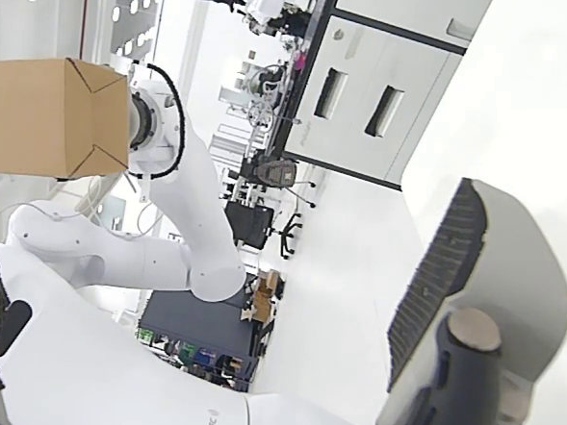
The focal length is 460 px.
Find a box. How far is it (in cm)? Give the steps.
Position in the image: (45, 117)
Edges: (51, 59), (51, 176)
Apparent size = 176 - 59 = 117 px
Actual size ≈ 7.7 cm
Depth = focal length * actual size / apparent size = 460 * 7.7 / 117 = 30.3 cm
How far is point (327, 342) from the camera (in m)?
3.23
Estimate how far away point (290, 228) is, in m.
5.33
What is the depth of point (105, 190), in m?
6.22
